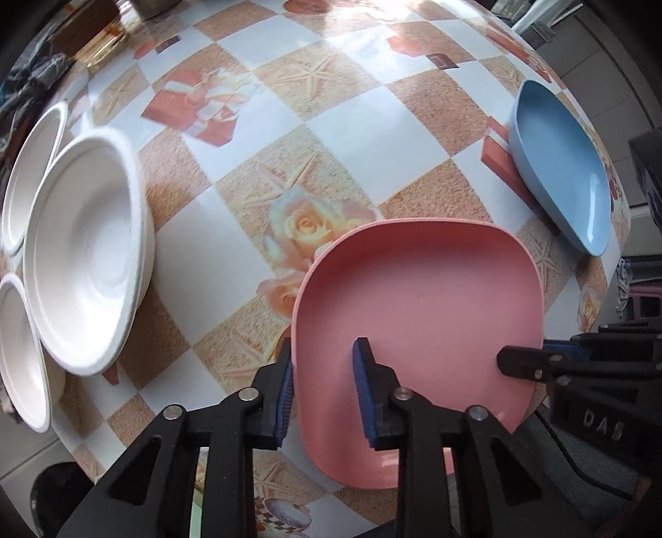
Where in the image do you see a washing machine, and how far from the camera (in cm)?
no washing machine in this image
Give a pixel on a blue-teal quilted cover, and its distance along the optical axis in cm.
not in this picture
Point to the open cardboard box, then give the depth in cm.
can't see any open cardboard box
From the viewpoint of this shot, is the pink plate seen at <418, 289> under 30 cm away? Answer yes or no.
yes
